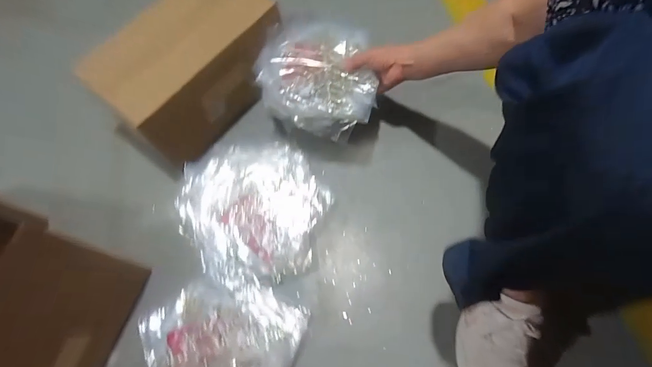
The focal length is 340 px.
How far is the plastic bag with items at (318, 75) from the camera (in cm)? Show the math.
Edges: (255, 80), (378, 80)
True size ≈ 22.8 cm
Size in pixels = 378 − 255 = 123 px
Distance = focal length × true size / size in pixels = 340 × 22.8 / 123 = 63.0 cm
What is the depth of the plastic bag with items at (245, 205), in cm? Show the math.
Edges: (176, 202), (332, 202)
True size ≈ 28.8 cm
Size in pixels = 332 − 176 = 156 px
Distance = focal length × true size / size in pixels = 340 × 28.8 / 156 = 62.8 cm
